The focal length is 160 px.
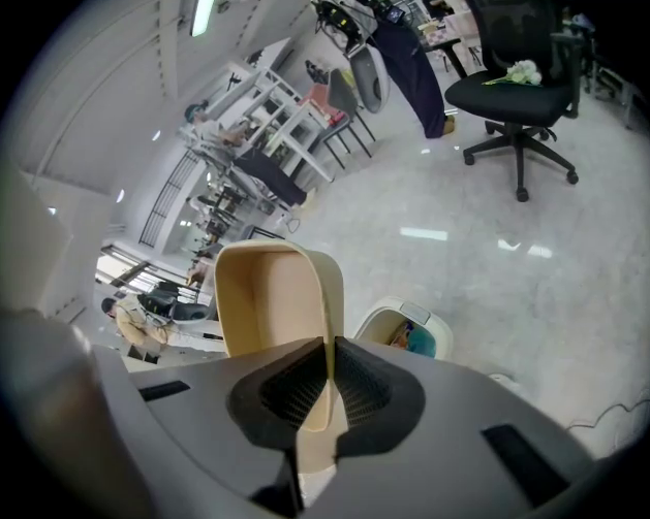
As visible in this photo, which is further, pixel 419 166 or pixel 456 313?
pixel 419 166

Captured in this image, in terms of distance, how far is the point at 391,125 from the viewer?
4.119 feet

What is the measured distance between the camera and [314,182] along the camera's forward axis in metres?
1.901

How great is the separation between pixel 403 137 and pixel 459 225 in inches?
40.27

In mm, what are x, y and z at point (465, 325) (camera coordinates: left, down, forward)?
(-521, 246, 432)

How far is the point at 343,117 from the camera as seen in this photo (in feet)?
3.417

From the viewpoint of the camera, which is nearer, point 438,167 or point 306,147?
point 438,167

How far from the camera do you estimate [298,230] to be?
5.440ft

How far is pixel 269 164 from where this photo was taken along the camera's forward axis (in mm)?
1417

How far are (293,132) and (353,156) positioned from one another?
2496 mm

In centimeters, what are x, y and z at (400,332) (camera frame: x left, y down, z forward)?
(-27.7, 27.2, 51.0)

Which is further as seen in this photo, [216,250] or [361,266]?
[216,250]

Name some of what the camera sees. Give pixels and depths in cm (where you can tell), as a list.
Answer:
- bin [403, 331]: 50.6 cm
- container [272, 304]

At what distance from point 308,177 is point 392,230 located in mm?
1759

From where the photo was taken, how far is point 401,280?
0.698 m

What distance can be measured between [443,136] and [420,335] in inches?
50.87

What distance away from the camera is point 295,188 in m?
1.653

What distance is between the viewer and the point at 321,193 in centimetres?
162.6
